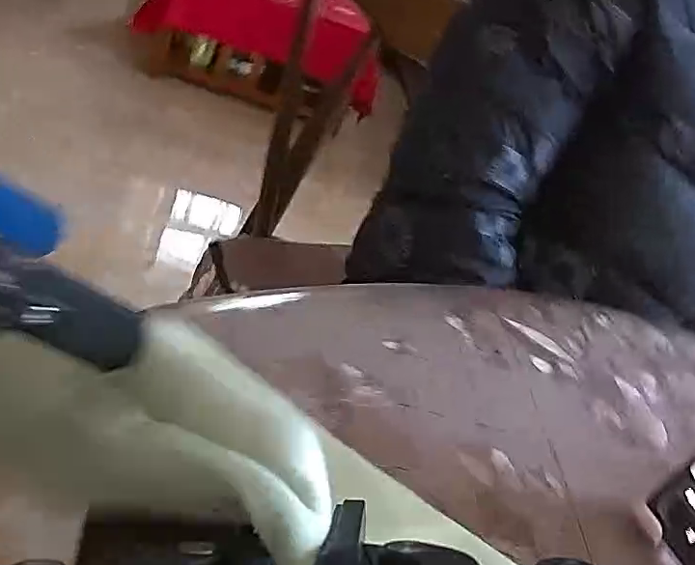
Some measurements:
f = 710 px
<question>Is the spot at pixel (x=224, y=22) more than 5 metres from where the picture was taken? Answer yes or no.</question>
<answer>no</answer>
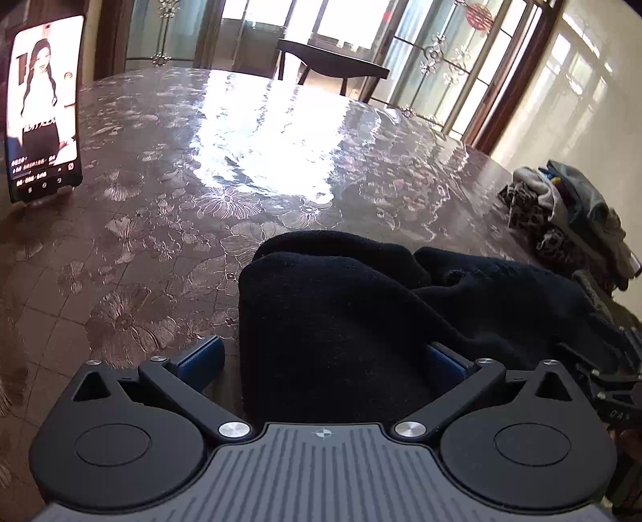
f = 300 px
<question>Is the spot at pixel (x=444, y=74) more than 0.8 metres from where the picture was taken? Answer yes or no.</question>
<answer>yes</answer>
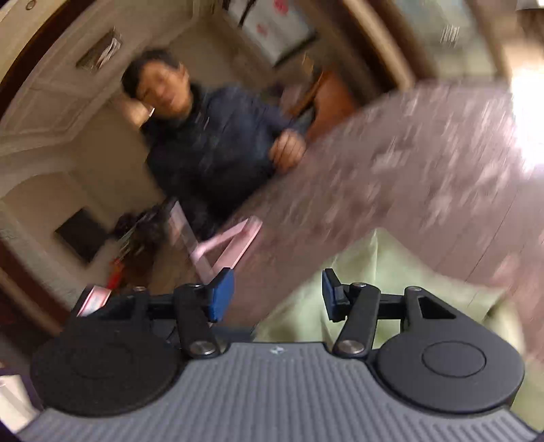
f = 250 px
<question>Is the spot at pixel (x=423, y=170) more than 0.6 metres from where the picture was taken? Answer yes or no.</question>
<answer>no</answer>
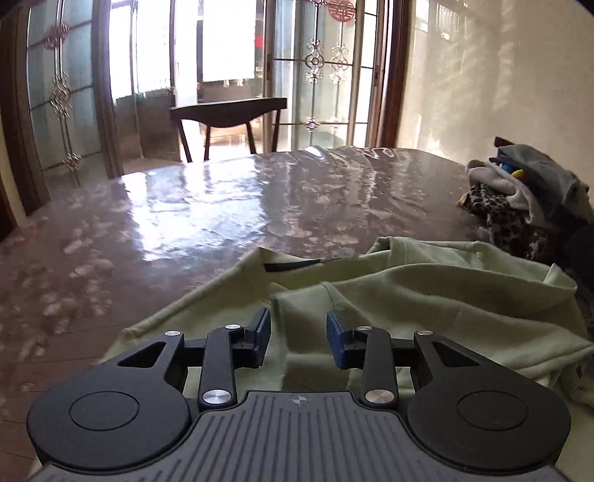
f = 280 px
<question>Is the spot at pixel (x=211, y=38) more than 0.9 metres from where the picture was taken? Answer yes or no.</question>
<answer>yes</answer>
